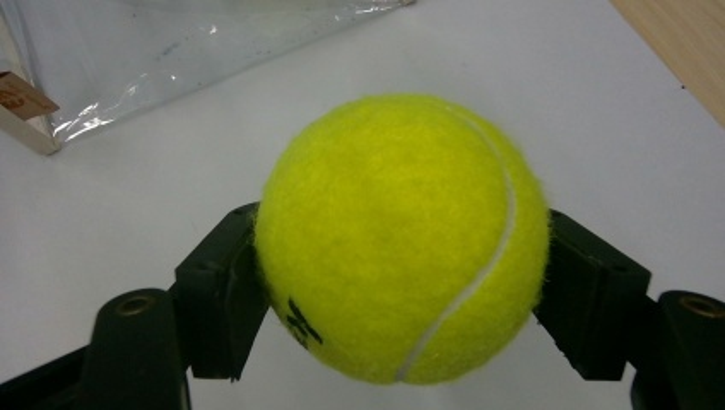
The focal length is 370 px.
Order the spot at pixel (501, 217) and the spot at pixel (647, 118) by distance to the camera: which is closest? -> the spot at pixel (501, 217)
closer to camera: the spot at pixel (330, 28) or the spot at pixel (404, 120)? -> the spot at pixel (404, 120)
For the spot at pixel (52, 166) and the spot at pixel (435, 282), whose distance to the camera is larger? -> the spot at pixel (52, 166)
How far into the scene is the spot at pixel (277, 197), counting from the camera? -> approx. 7.2 cm
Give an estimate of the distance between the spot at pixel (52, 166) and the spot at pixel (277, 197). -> approx. 22.1 cm
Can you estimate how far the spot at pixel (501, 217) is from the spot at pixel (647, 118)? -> approx. 21.9 cm
